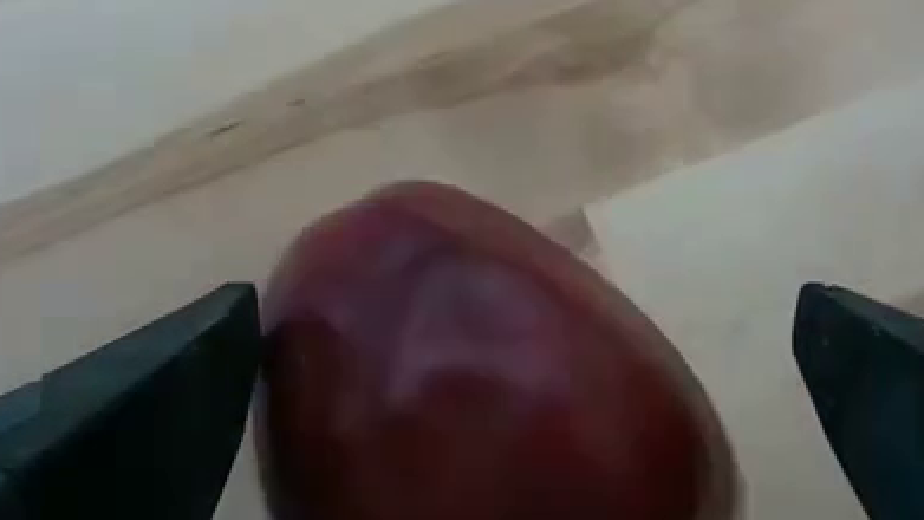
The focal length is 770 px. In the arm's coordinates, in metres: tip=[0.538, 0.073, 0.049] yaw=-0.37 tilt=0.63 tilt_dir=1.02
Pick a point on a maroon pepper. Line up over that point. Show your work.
Maroon pepper: pixel (480, 400)
Where the gripper would land: (532, 317)
Error right in the picture ≈ -0.008 m
Error up in the picture ≈ -0.012 m
Picture right, in the arm's axes = (cos(yaw), sin(yaw)) = (cos(-0.37), sin(-0.37)) = (0.932, -0.362)
Picture up, in the arm's axes = (-sin(yaw), cos(yaw)) = (0.362, 0.932)
Move = error right · picture right + error up · picture up = -0.008 · (0.932, -0.362) + (-0.012) · (0.362, 0.932) = (-0.012, -0.008) m
Target = tip + move = (0.538, 0.073) + (-0.012, -0.008) = (0.526, 0.065) m
Length of the move = √((-0.012)² + (-0.008)²) = 0.014 m
Lined up before the move (within 0.02 m)? 0.014 < 0.02, so yes
